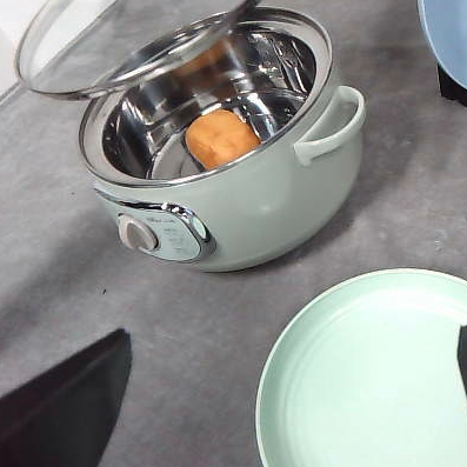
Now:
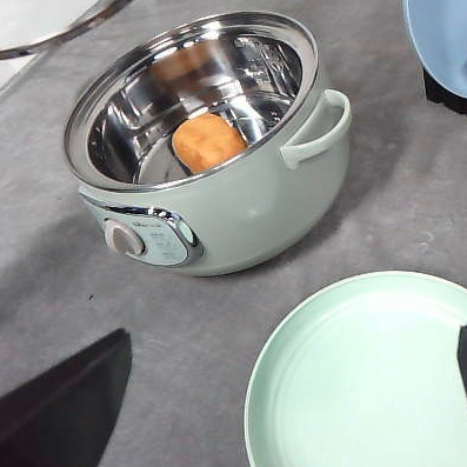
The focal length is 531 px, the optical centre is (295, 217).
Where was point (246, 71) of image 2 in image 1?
[260, 67]
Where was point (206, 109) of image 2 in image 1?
[219, 106]
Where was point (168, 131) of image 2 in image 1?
[182, 126]
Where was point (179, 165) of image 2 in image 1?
[192, 161]
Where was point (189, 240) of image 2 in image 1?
[202, 236]
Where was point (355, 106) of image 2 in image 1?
[369, 103]
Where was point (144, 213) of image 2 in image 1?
[157, 208]
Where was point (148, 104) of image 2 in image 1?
[162, 100]
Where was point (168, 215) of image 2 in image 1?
[181, 211]
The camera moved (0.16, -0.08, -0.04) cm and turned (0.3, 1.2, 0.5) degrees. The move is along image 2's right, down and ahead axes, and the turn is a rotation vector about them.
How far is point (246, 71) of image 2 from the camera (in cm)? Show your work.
Same point in image 1: (260, 67)
Lens distortion: small
Corrected for the turn = (260, 67) rotated by (-0.3, -1.2, -0.5) degrees = (248, 70)
Parallax in x = 248 - 246 = 2 px, too small to triangulate
Depth ≈ 54.1 cm
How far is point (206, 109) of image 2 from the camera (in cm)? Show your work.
Same point in image 1: (219, 106)
Lens distortion: small
Corrected for the turn = (219, 106) rotated by (-0.3, -1.2, -0.5) degrees = (207, 109)
Parallax in x = 207 - 206 = 1 px, too small to triangulate
Depth ≈ 55.3 cm
